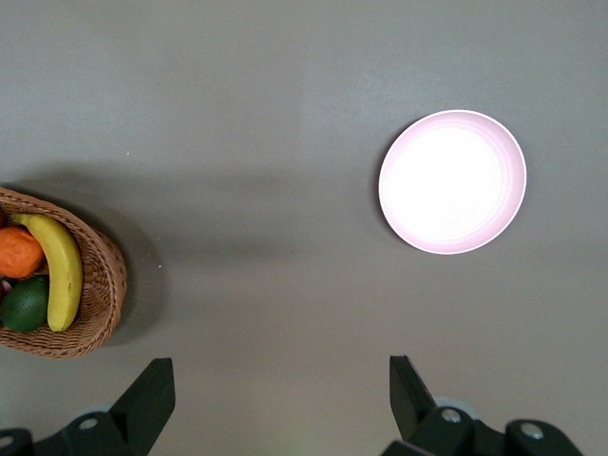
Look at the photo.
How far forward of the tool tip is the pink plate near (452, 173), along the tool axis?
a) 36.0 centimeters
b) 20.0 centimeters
a) 36.0 centimeters
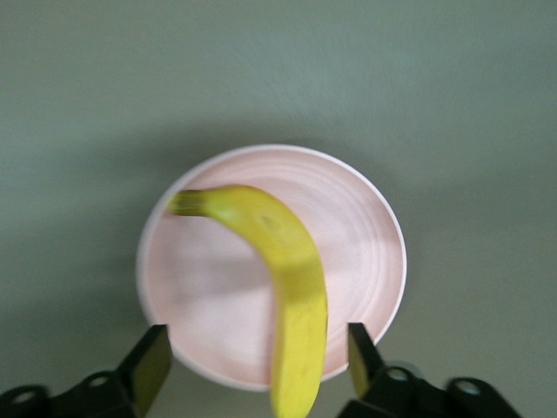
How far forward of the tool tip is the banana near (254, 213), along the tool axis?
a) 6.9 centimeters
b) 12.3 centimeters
a) 6.9 centimeters
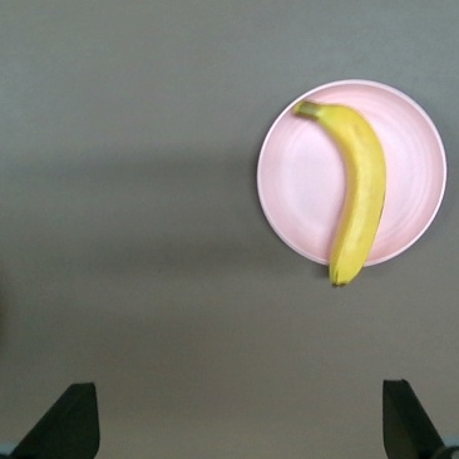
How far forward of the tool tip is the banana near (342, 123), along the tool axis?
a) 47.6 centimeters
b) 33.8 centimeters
b) 33.8 centimeters
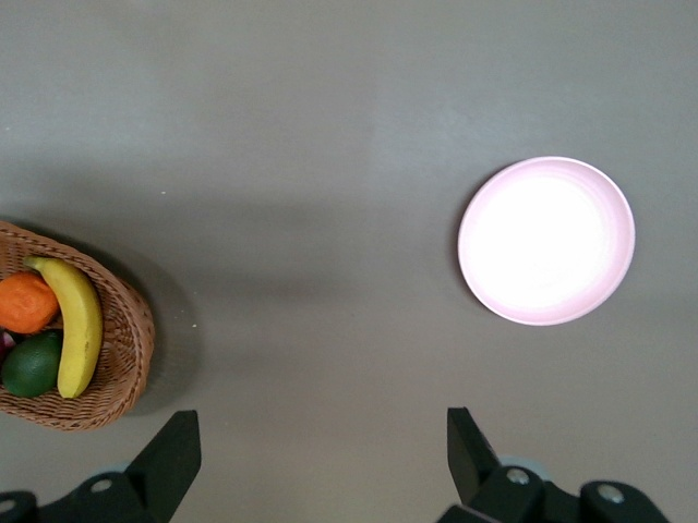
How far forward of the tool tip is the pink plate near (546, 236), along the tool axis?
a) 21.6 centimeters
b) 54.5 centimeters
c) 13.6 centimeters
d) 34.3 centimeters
d) 34.3 centimeters
